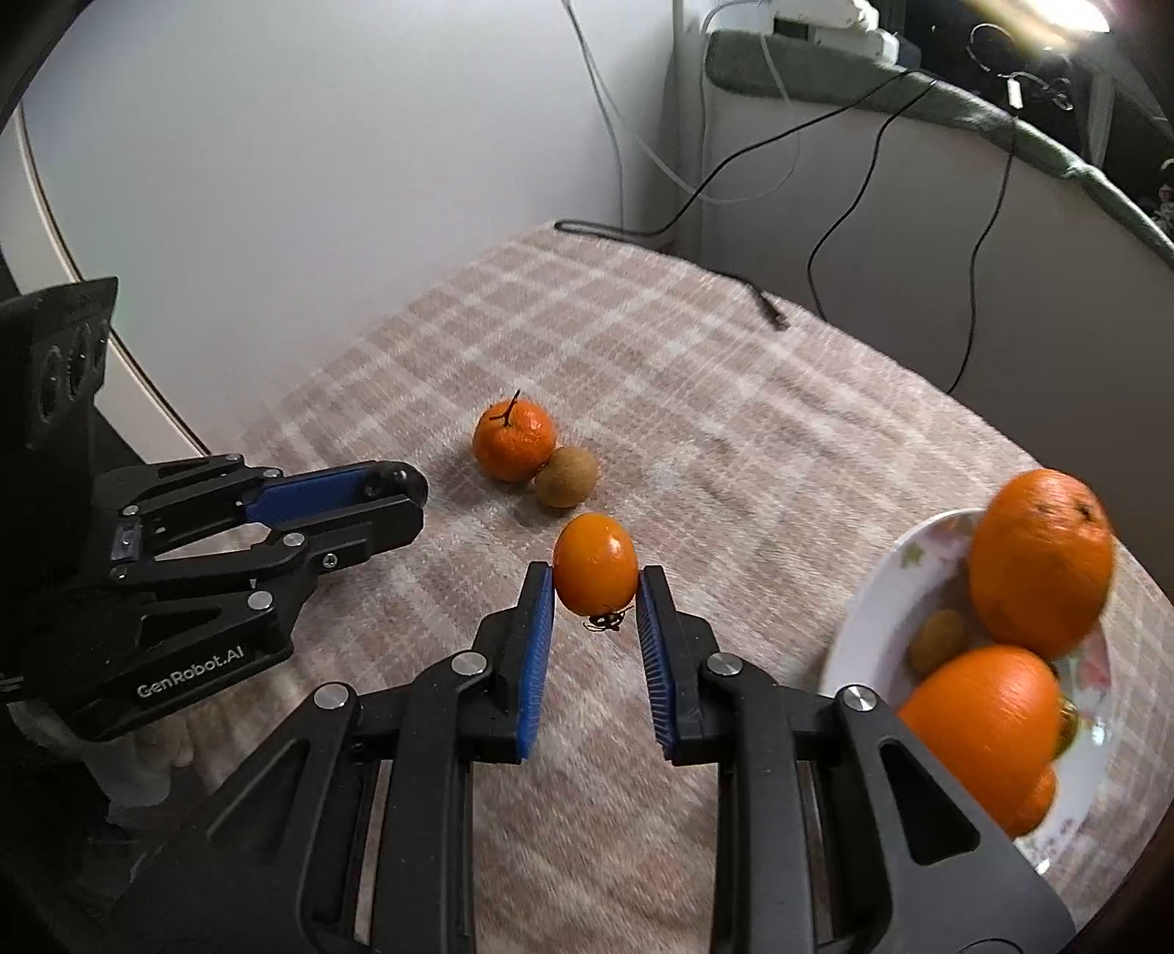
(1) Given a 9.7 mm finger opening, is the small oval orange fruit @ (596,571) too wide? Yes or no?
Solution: yes
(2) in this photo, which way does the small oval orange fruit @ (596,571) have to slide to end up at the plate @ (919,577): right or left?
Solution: right
